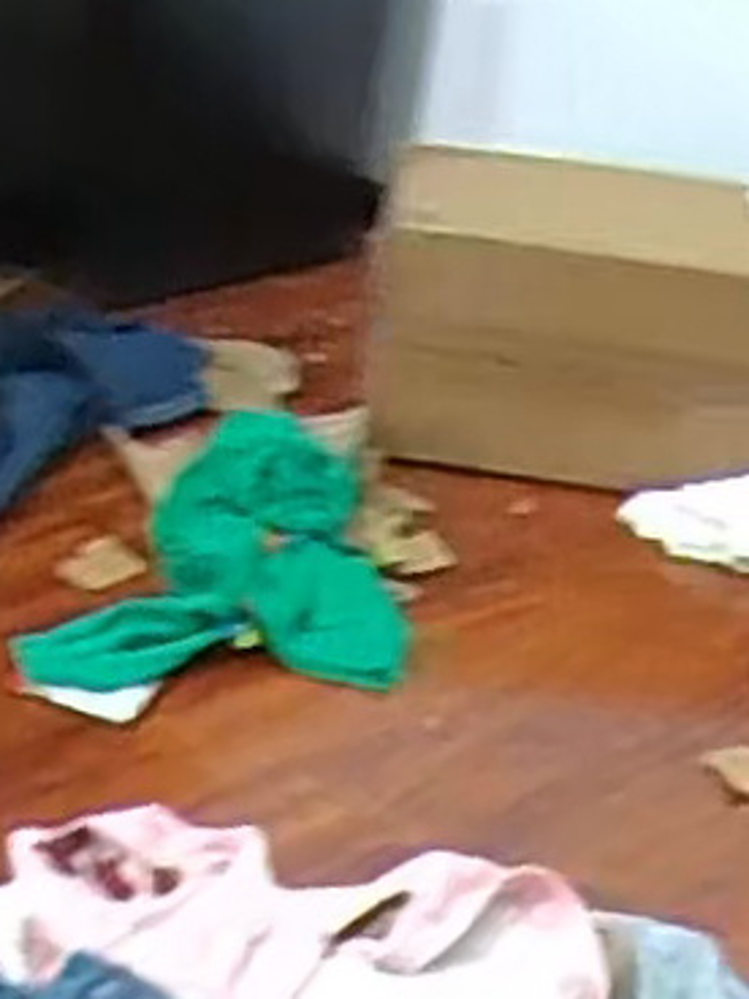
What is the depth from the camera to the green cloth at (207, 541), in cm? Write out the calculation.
Edge pixels: (12, 642), (411, 642)
Actual size parallel to the image plane ≈ 35.8 cm
Size in pixels = 411 − 12 = 399 px
Focal length ≈ 1850 px
Distance from the camera = focal length × actual size ÷ size in pixels = 1850 × 35.8 ÷ 399 = 166.0 cm
